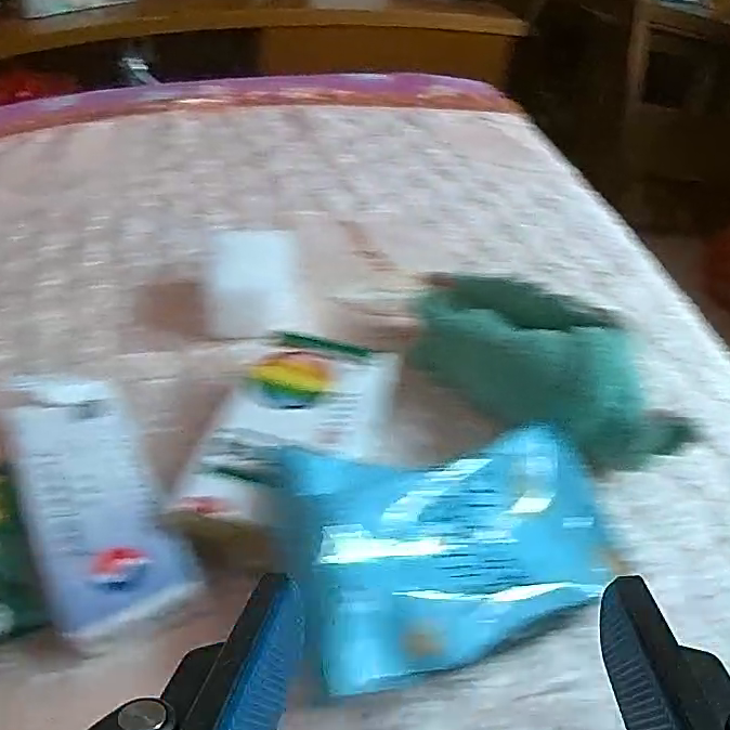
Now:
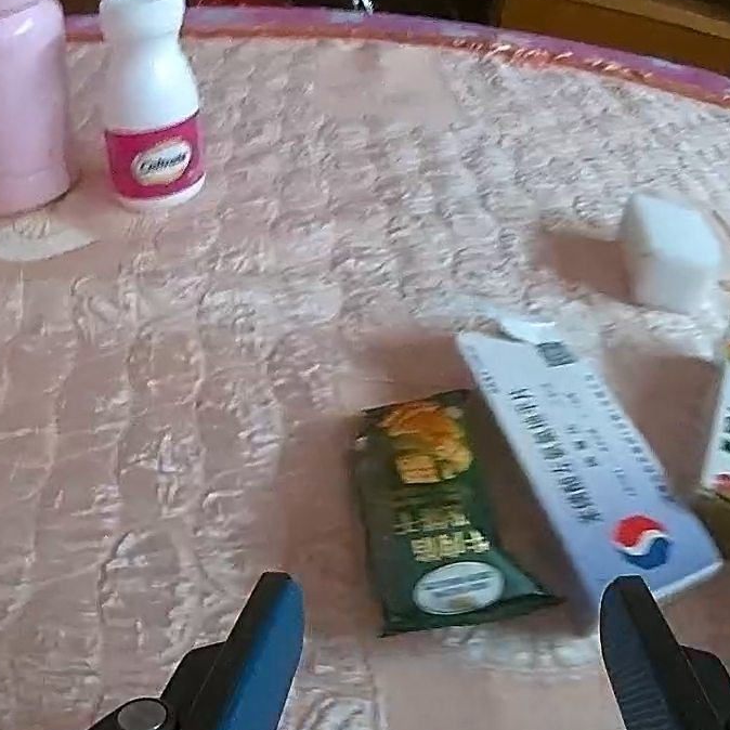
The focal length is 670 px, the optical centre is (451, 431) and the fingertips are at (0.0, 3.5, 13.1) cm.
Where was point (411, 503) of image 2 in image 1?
out of view
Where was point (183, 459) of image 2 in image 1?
out of view
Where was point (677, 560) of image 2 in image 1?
[153, 582]
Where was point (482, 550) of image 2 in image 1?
out of view
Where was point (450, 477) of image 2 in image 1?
out of view
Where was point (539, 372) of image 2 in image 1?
[68, 430]
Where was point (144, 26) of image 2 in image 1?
out of view
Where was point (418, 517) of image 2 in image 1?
out of view
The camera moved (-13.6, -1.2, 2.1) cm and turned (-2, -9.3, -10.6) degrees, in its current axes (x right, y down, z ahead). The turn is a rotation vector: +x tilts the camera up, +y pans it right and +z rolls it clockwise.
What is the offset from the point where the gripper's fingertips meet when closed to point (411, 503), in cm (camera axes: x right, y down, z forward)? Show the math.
Same point in image 1: out of view, so can't triangulate
Estimated depth ≈ 18.2 cm
Right of the camera = (x - centre x) * depth / focal length = (411 - 451) * 18.2 / 670 = -1.1 cm
Down from the camera = (y - centre y) * depth / focal length = (503 - 431) * 18.2 / 670 = 2.0 cm
From the fingertips = (right, down, depth) - fingertips = (-1.1, 2.0, 18.2) - (0.0, 3.5, 13.1) = (-1.1, -1.5, 5.1) cm
Would closing now pinch that exact spot? no
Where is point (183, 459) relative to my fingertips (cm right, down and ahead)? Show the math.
Same point in image 1: out of view, so can't triangulate
Estimated depth ≈ 20.7 cm
Right of the camera ≈ -8.8 cm
Down from the camera ≈ 0.9 cm
From the fingertips = (right, down, depth) - fingertips = (-8.8, 0.9, 20.7) - (0.0, 3.5, 13.1) = (-8.8, -2.6, 7.6) cm
Would closing now pinch that exact spot? no
